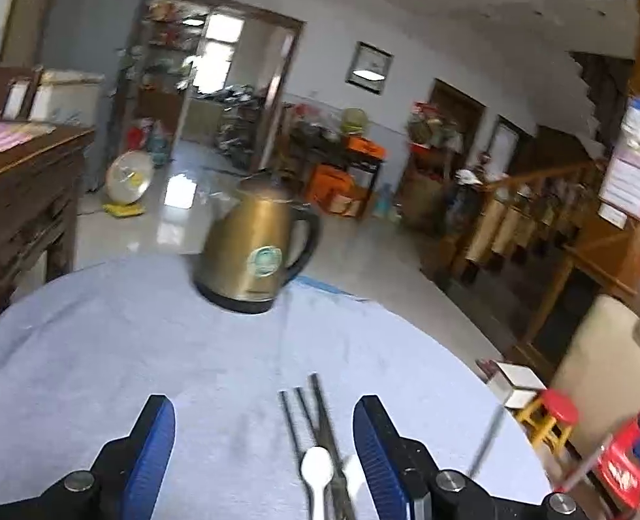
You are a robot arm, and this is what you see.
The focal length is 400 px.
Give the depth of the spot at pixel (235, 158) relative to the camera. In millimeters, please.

Approximately 4906 millimeters.

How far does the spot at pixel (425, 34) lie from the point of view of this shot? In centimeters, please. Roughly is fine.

Approximately 452 centimeters.

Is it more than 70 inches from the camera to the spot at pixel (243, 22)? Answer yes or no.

Yes.

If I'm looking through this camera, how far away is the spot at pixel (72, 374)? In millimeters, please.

Approximately 404 millimeters.

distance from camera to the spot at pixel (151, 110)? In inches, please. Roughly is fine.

Approximately 162 inches.

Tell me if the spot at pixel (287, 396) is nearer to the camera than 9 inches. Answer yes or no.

No.

